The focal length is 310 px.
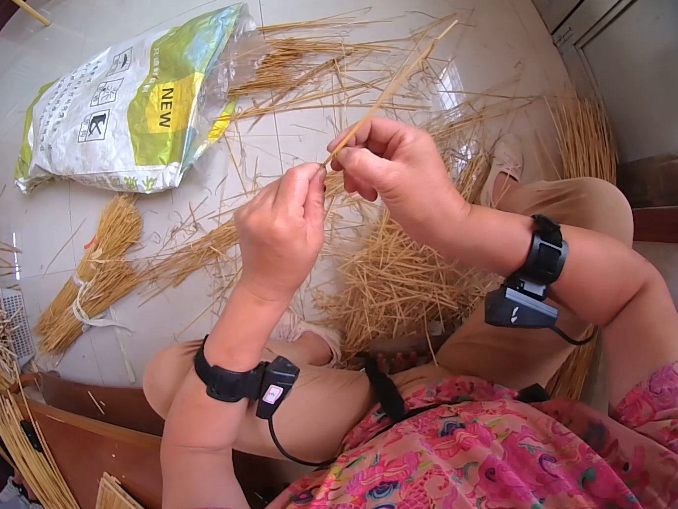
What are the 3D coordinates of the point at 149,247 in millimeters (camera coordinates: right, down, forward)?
(-519, -17, 729)

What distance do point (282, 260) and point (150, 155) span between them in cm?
61.2

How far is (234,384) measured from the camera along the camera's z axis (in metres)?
0.262

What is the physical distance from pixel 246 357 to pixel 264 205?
0.143 metres

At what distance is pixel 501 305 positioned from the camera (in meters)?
0.229

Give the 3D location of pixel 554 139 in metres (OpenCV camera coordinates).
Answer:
(0.575, -0.286, 0.615)

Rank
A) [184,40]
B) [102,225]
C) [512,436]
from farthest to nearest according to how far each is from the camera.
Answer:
[102,225] → [184,40] → [512,436]

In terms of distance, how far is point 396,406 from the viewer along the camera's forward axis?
36.3 centimetres

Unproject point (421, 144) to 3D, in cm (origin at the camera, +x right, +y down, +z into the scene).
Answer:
(6.6, -8.5, 22.3)

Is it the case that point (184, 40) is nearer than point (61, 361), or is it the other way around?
point (184, 40)

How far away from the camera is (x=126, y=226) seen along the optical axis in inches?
26.19

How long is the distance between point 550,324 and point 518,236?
0.301 feet

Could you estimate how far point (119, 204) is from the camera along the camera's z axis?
0.652 metres

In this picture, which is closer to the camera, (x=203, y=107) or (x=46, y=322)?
(x=203, y=107)

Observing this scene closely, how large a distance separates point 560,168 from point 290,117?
0.707 metres

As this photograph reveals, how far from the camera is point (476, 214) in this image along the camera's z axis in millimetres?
222

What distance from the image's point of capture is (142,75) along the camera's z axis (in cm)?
60.7

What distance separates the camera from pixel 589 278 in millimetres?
200

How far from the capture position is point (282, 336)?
668 mm

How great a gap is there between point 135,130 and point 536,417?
91.9 centimetres

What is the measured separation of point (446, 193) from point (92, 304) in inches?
36.50

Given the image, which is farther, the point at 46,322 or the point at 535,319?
the point at 46,322

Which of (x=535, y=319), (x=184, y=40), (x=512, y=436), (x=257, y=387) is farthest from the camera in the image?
(x=184, y=40)
